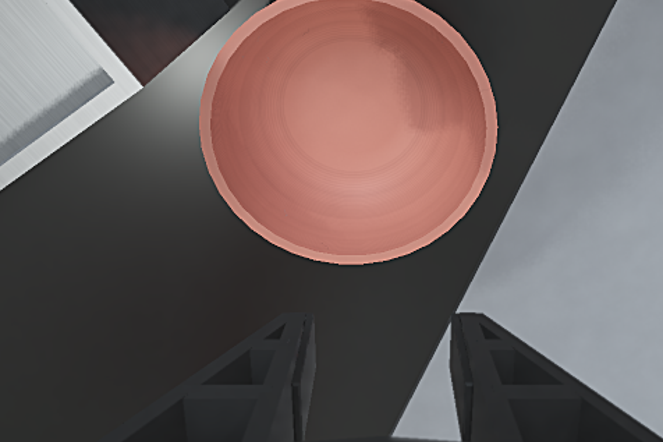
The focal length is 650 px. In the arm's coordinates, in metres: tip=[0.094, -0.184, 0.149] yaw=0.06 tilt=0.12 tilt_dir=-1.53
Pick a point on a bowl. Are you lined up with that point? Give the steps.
Bowl: at (348, 124)
Going straight down, the gripper lands at: (383, 172)
Gap right in the picture ≈ -0.011 m
Gap up in the picture ≈ 0.016 m
Picture right, in the arm's axes = (cos(yaw), sin(yaw)) = (cos(0.06), sin(0.06)) = (0.998, 0.060)
Picture up, in the arm's axes = (-sin(yaw), cos(yaw)) = (-0.060, 0.998)
Move = gap right · picture right + gap up · picture up = -0.011 · (0.998, 0.060) + 0.016 · (-0.060, 0.998) = (-0.012, 0.015) m
Goal = tip + move = (0.094, -0.184) + (-0.012, 0.015) = (0.082, -0.169) m
Length of the move = √((-0.012)² + 0.015²) = 0.019 m
Lined up (within 0.02 m)? 0.019 < 0.02, so yes
